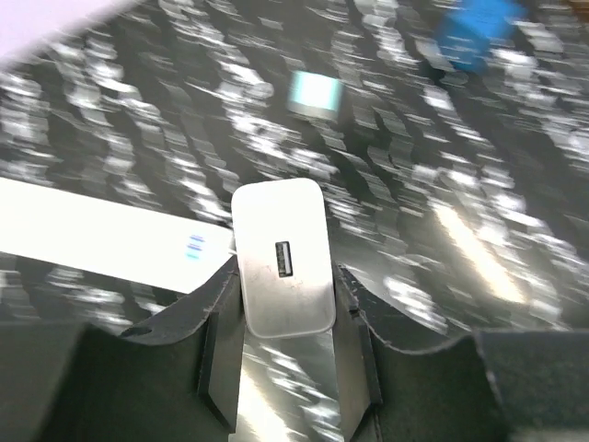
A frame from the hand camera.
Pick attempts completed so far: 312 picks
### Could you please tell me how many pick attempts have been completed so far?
312 picks

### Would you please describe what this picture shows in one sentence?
A dark gripper holds a white object with rounded ends above a blurry black-and-white patterned surface, with a long white item and small teal and blue blocks in the background.

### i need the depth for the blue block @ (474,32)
Roughly 16.4 in.

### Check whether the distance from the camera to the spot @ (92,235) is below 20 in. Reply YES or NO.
YES.

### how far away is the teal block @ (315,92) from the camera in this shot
Roughly 16.9 in.

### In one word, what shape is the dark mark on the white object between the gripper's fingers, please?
Rectangle

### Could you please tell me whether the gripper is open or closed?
Closed on a white object

